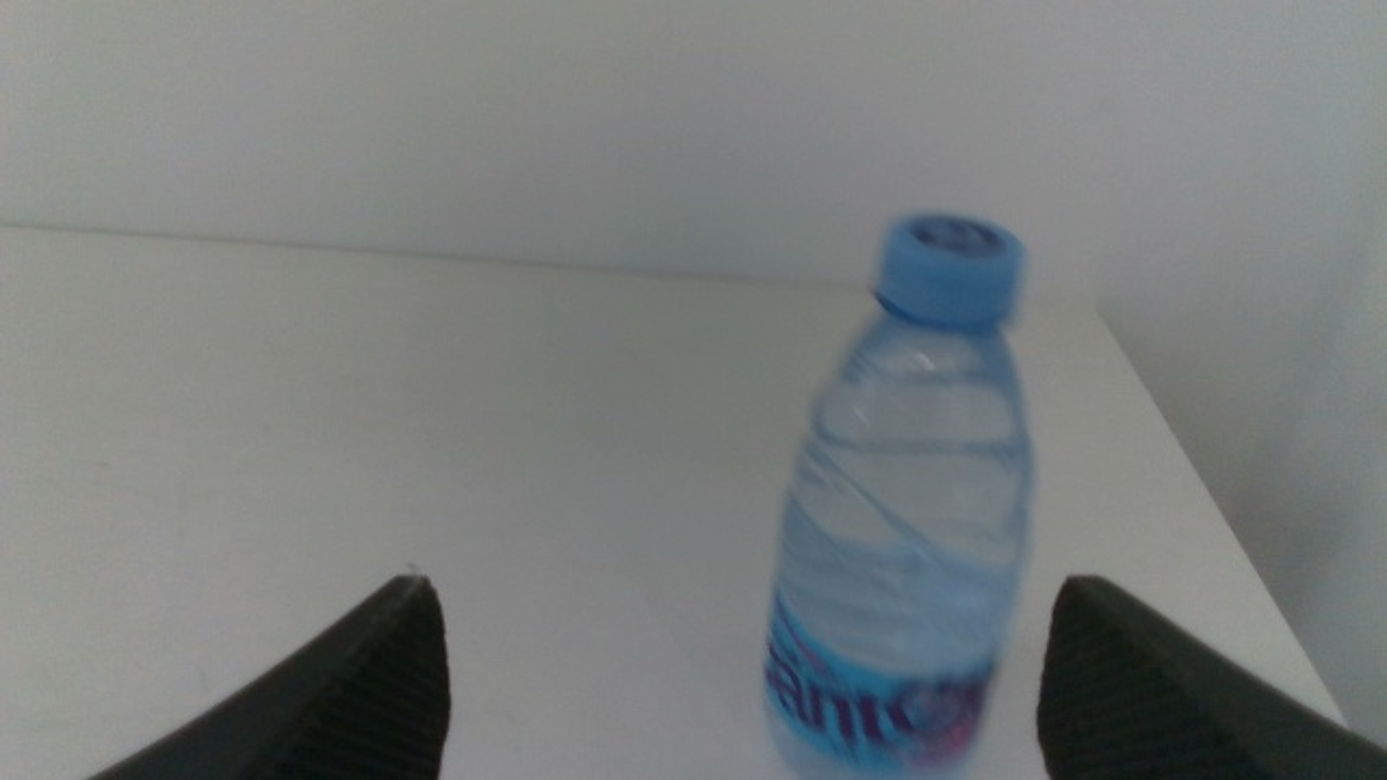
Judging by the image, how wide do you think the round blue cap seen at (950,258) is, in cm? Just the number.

2.9

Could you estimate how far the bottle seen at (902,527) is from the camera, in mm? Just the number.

238

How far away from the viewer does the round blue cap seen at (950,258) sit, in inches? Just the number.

8.3

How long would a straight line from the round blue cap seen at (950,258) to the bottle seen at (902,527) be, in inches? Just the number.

2.7

